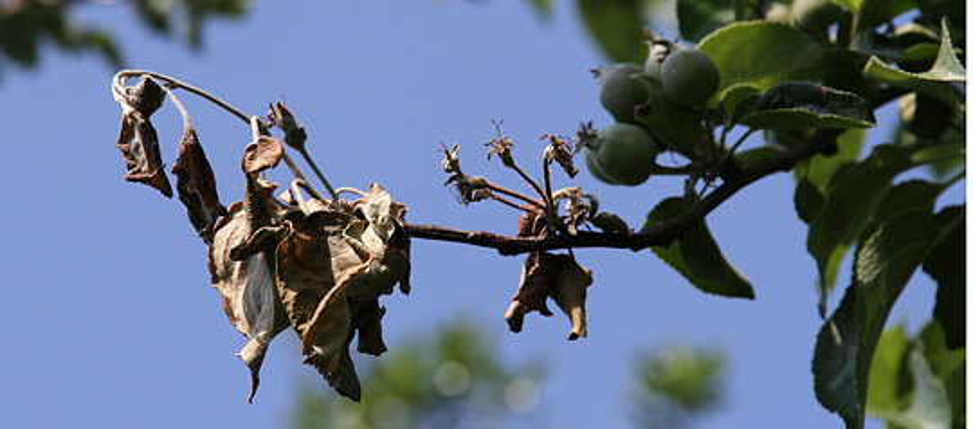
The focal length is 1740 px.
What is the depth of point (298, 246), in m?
0.53
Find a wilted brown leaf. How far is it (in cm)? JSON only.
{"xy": [245, 289], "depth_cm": 54.2}
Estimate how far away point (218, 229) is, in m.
0.55
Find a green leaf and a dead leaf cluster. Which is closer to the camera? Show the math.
Green leaf: pixel (851, 208), depth ≈ 73.5 cm
Dead leaf cluster: pixel (281, 246), depth ≈ 52.6 cm
Comparison: 52.6 < 73.5
Closer: dead leaf cluster
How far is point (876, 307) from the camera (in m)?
0.71
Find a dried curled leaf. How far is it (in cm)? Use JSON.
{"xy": [343, 280], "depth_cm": 52.0}
